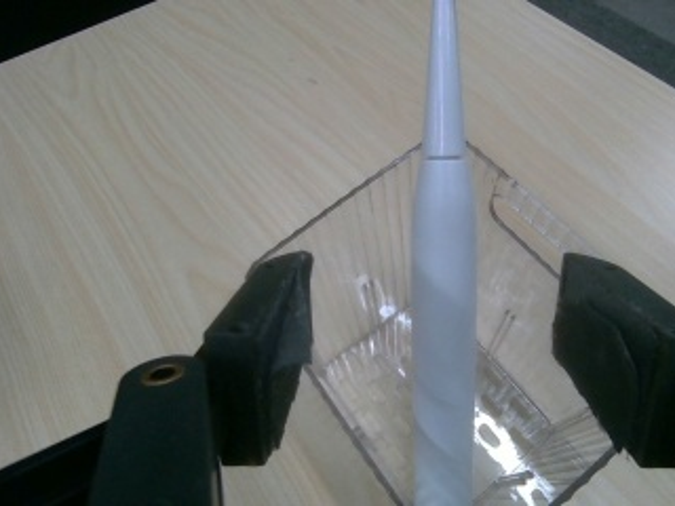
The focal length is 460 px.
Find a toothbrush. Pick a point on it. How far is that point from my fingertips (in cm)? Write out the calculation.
Where the fingertips would meet: pixel (427, 279), depth ≈ 11.2 cm
Toothbrush: pixel (444, 226), depth ≈ 15.1 cm
Ahead = object depth − fingertip depth = 15.1 − 11.2 = 3.9 cm
Right of the fingertips ≈ 0.8 cm
Down from the fingertips ≈ -1.5 cm
Total distance = √(ahead² + right² + down²) = √(3.9² + 0.8² + (-1.5)²) = 4.3 cm
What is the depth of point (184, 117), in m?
0.34
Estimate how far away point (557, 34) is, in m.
0.38
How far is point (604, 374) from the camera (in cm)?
8.1
